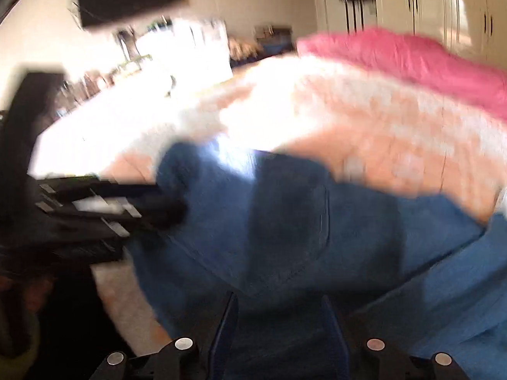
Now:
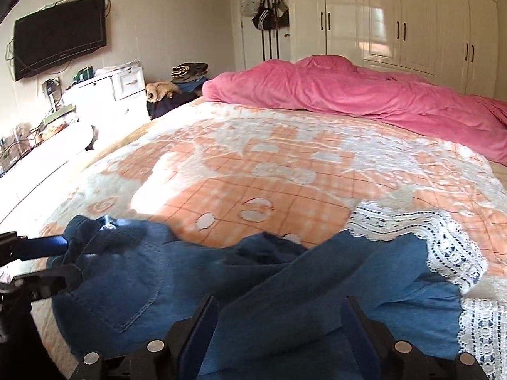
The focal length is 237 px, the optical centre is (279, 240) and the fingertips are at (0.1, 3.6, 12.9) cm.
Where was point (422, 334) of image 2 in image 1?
out of view
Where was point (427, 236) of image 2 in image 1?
out of view
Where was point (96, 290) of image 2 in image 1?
[212, 232]
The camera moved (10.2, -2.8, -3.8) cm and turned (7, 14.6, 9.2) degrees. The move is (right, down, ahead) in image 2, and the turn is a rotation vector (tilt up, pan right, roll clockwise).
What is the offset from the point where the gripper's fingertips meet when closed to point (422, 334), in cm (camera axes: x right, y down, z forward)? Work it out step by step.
Same point in image 1: out of view, so can't triangulate
Depth by eye ≈ 16.1 cm
Right of the camera ≈ 12.1 cm
Down from the camera ≈ 8.0 cm
Offset = (right, down, depth) - fingertips = (12.1, 8.0, 16.1) - (0.1, 3.6, 12.9) = (12.0, 4.4, 3.2) cm
Between the fingers? no
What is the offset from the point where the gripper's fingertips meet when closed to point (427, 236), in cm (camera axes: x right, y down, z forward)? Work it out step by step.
Same point in image 1: out of view, so can't triangulate
Depth by eye ≈ 20.2 cm
Right of the camera ≈ 14.7 cm
Down from the camera ≈ -0.3 cm
Offset = (right, down, depth) - fingertips = (14.7, -0.3, 20.2) - (0.1, 3.6, 12.9) = (14.6, -3.9, 7.3) cm
Between the fingers? no
